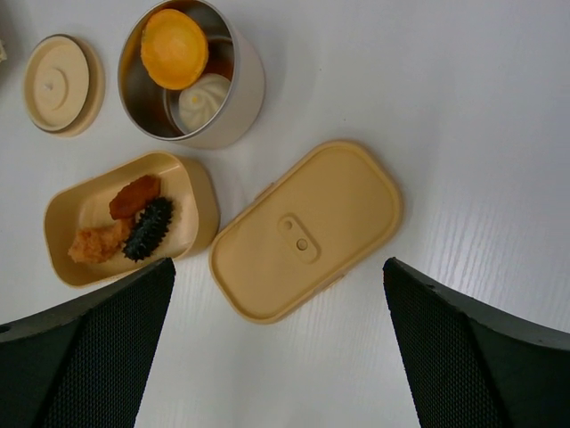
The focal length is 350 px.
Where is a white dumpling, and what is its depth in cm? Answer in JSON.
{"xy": [200, 100], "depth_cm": 29.6}
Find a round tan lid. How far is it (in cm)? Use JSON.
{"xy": [56, 82], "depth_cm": 39.4}
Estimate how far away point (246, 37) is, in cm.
32.5
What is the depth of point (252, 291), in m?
0.33
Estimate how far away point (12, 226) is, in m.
0.44
